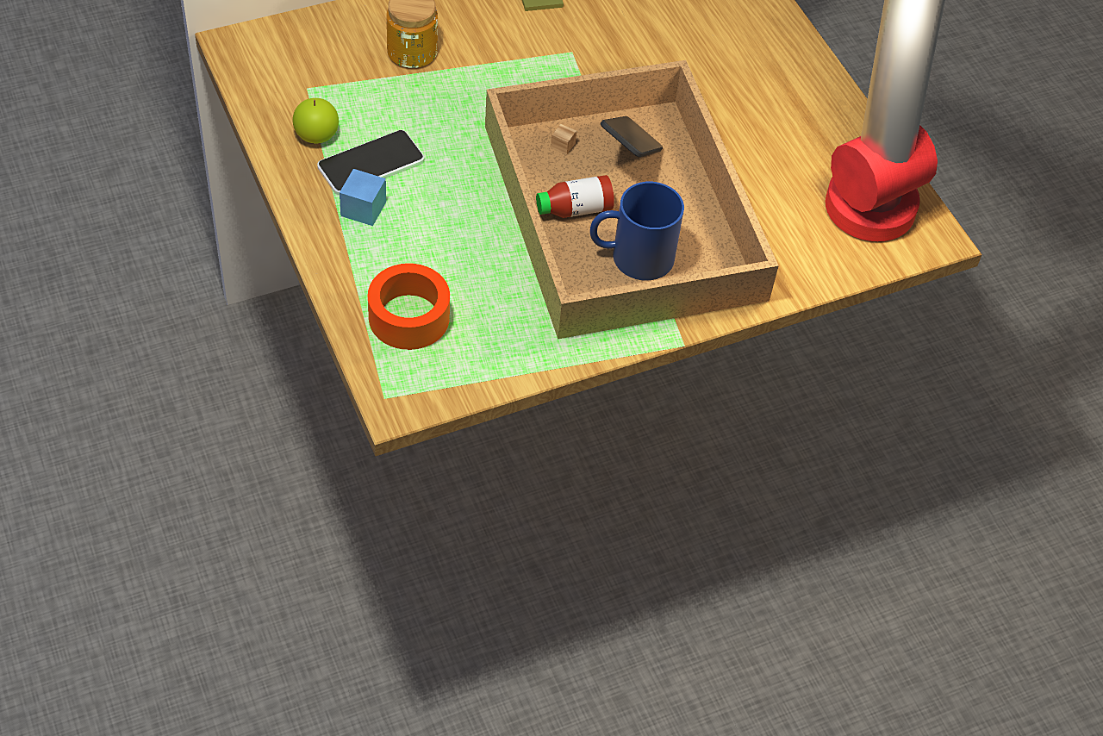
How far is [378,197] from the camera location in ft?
7.672

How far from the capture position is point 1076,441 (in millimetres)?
3017

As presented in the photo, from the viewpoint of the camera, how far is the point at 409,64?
253.0 centimetres

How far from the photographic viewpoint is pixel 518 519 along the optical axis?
112.18 inches

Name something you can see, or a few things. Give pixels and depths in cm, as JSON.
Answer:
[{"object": "mug", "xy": [639, 241], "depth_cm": 226.1}, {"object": "bottle", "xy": [577, 197], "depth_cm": 234.6}]

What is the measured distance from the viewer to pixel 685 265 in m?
2.343

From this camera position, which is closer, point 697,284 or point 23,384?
point 697,284

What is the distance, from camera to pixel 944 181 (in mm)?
3376

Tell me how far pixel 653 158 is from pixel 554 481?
67.8 cm

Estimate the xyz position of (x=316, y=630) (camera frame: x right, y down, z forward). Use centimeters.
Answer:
(-37.3, 41.7, 270.3)

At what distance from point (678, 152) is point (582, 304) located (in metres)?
0.376

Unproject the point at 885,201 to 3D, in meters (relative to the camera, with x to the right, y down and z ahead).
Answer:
(0.459, -0.229, 2.336)

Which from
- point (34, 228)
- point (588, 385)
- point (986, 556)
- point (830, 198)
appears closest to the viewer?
point (588, 385)

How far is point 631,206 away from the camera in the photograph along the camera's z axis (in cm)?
231.2

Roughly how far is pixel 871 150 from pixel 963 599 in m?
0.881

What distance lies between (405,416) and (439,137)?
0.494m

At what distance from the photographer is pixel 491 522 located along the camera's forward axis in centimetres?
284.2

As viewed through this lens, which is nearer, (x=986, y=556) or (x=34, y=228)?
(x=986, y=556)
